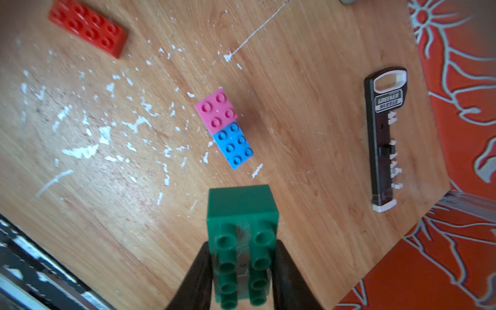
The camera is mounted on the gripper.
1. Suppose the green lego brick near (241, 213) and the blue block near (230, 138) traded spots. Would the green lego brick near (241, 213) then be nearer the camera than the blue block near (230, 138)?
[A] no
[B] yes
A
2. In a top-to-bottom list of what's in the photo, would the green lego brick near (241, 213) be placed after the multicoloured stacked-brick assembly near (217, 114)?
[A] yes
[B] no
A
